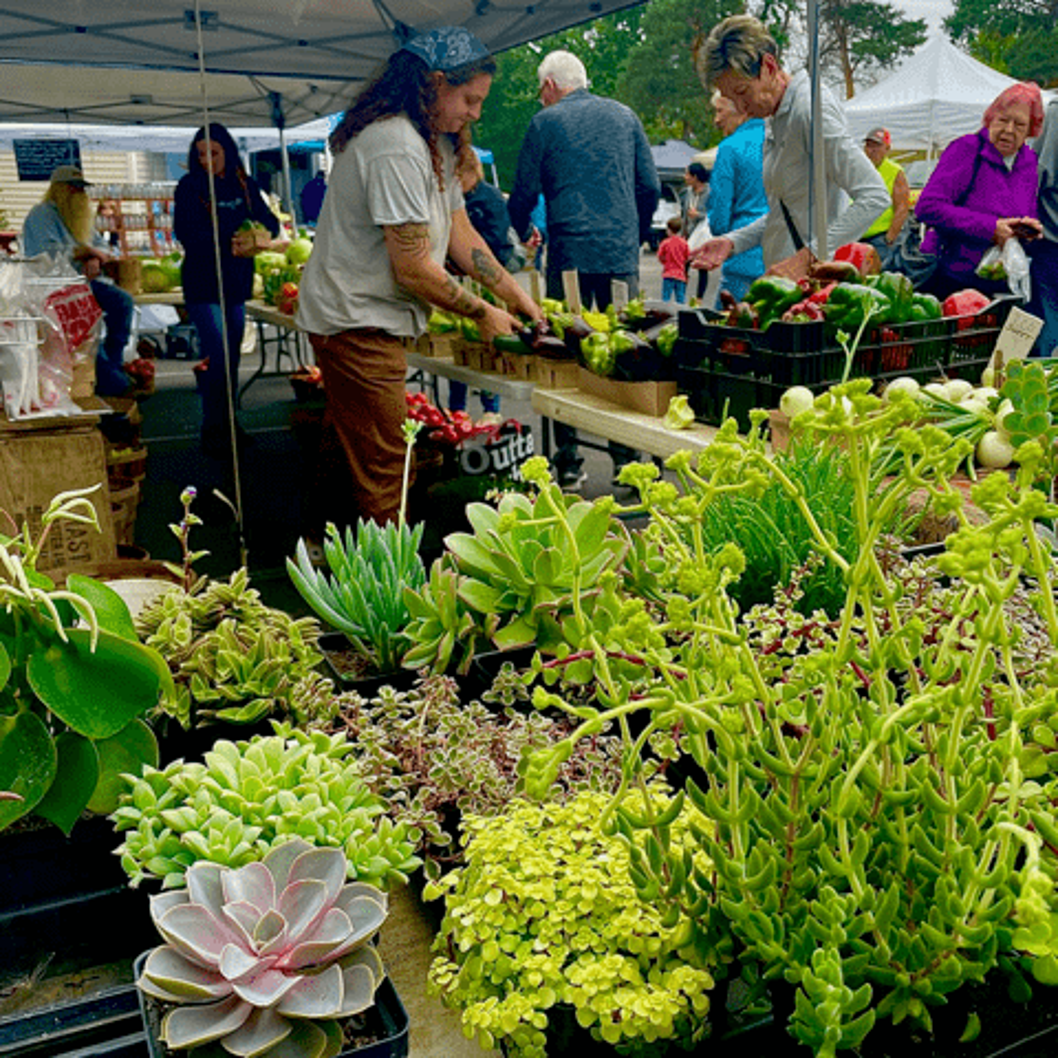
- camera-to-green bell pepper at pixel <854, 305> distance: 13.7 ft
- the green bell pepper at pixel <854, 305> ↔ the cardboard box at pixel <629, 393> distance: 2.4 ft
